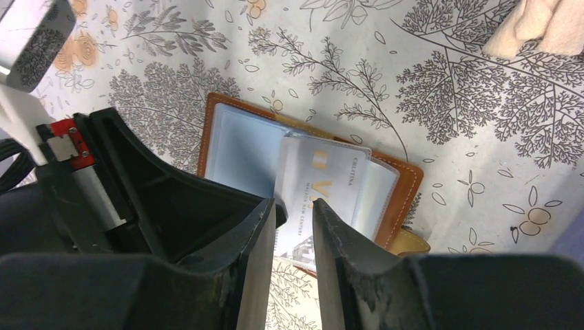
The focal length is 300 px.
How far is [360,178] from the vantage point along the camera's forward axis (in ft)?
0.599

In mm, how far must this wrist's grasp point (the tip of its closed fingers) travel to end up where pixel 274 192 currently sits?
58

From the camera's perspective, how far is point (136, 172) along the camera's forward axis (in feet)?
0.440

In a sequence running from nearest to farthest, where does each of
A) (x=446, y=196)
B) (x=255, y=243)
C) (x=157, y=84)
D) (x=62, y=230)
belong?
(x=255, y=243)
(x=62, y=230)
(x=446, y=196)
(x=157, y=84)

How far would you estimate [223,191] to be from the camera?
0.543ft

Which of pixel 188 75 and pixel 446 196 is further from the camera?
pixel 188 75

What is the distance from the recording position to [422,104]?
166 millimetres

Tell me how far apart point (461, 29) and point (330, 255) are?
139mm

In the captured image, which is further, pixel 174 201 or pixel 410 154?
pixel 410 154

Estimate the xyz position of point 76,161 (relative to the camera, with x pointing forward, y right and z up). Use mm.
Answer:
(119, -88, 3)

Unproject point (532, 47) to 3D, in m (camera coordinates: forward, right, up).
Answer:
(0.139, 0.112, 0.057)

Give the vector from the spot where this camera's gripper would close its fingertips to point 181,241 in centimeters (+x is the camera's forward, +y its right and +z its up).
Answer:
(0.5, -5.8, -2.0)

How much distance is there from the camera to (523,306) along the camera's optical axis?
0.097ft

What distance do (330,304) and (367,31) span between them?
0.150m

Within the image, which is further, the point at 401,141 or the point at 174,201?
the point at 401,141

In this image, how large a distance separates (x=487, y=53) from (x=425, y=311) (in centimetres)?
15.2

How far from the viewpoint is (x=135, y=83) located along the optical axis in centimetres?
25.9

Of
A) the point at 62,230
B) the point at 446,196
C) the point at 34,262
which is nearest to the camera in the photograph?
the point at 34,262

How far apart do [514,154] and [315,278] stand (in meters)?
0.153

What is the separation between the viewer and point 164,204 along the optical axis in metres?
0.148

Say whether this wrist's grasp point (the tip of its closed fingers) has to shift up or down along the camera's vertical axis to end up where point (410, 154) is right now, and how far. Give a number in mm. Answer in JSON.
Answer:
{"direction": "up", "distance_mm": 27}

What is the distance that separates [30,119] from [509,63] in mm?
216

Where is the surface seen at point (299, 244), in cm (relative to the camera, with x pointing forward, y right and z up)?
(21.2, 0.4, -5.4)

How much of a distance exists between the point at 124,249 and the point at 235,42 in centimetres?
14.9

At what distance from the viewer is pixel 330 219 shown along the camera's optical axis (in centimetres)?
10.9

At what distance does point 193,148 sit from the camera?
24.8 centimetres

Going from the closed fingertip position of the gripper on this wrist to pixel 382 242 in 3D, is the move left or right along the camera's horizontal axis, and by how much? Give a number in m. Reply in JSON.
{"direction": "right", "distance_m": 0.058}
